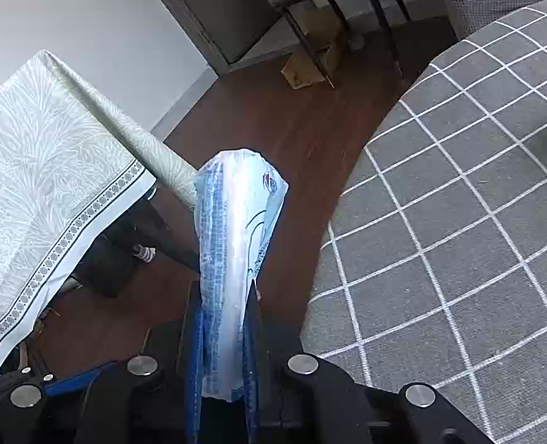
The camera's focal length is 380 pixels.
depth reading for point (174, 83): 2.115 meters
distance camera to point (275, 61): 1.989 meters
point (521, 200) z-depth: 0.160 meters
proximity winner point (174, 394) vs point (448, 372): Point (174, 394)
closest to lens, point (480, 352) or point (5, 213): Point (480, 352)
